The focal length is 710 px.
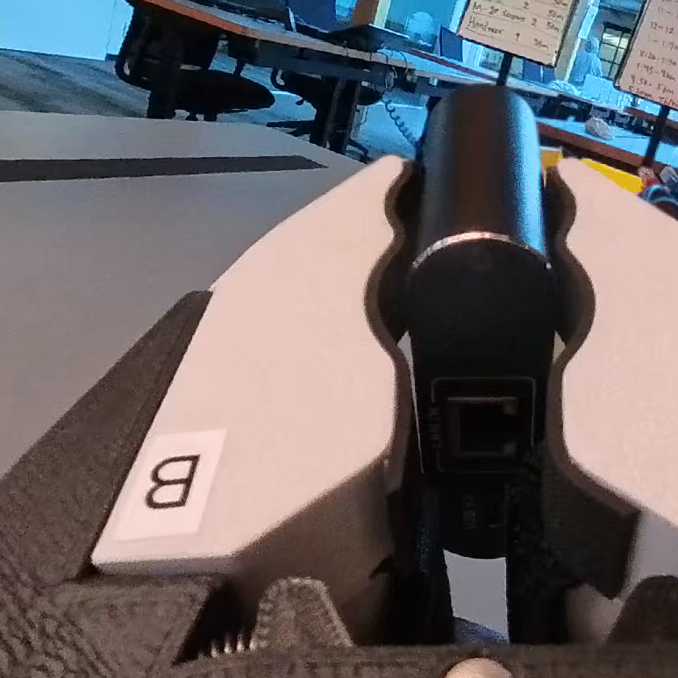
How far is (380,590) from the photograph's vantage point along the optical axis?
12.5 cm

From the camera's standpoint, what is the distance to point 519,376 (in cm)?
9.9

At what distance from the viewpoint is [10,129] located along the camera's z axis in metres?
0.662

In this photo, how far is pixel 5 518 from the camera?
7.8cm

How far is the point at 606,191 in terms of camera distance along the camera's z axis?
0.105 meters

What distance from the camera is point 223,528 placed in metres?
0.073
